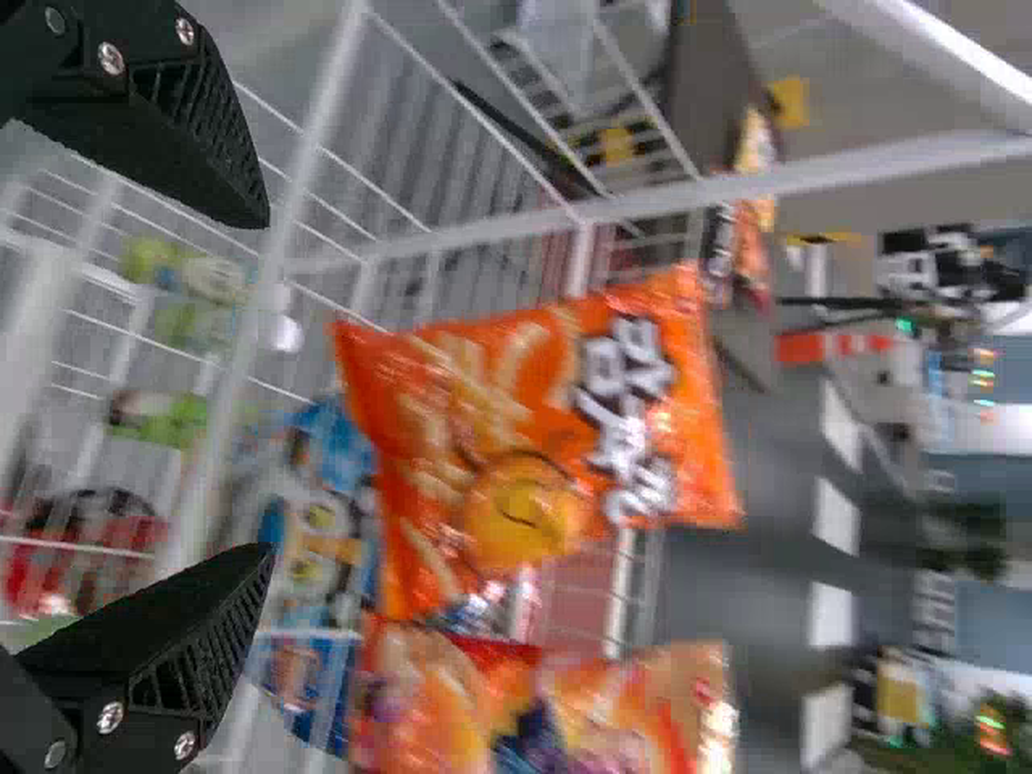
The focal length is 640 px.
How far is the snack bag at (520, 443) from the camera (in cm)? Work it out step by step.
Actual span ≈ 20.1 cm
Endpoints: (380, 469), (718, 408)
Span in pixels = √((718 - 380)² + (469 - 408)²) = 343 px
Distance from the camera = focal length × actual span / span in pixels = 640 × 20.1 / 343 = 37.5 cm
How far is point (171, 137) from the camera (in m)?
0.108
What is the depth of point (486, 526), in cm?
34.1
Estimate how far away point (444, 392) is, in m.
0.348
